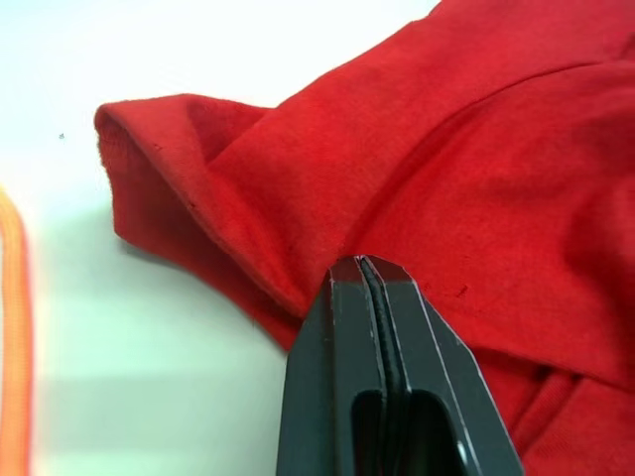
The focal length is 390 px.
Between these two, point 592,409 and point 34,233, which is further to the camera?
point 34,233

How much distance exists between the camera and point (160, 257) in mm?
109

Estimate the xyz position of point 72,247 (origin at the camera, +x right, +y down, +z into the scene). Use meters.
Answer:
(-0.074, 0.003, 0.117)

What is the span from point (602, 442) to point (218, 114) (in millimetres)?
119

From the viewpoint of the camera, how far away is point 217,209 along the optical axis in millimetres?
94

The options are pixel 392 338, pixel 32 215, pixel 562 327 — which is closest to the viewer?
pixel 392 338

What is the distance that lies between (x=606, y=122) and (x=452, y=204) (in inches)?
2.34

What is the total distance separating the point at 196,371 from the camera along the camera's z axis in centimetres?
9.6

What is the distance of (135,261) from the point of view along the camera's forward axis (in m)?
0.11

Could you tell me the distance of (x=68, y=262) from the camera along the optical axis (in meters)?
0.12

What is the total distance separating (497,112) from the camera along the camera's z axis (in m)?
0.12

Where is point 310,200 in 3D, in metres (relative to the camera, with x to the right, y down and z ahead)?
(-0.002, -0.009, 0.097)

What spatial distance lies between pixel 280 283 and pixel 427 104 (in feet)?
0.23

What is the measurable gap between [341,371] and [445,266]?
0.05 meters

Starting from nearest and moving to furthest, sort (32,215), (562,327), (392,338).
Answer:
(392,338)
(562,327)
(32,215)

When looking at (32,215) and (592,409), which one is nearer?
(592,409)

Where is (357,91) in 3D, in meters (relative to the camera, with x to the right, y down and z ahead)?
(0.012, -0.044, 0.118)

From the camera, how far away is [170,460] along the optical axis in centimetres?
8.6

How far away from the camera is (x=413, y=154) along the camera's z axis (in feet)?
0.36

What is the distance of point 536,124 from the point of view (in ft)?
0.40

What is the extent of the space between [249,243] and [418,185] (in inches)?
1.98

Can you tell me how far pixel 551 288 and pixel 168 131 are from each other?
10.2 centimetres
